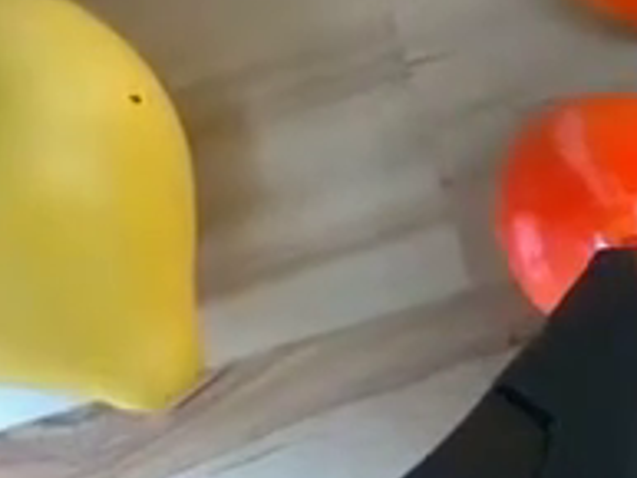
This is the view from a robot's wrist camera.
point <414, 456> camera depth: 6 inches
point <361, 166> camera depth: 6 inches
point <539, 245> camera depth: 5 inches
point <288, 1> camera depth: 6 inches
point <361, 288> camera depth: 6 inches
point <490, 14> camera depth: 6 inches
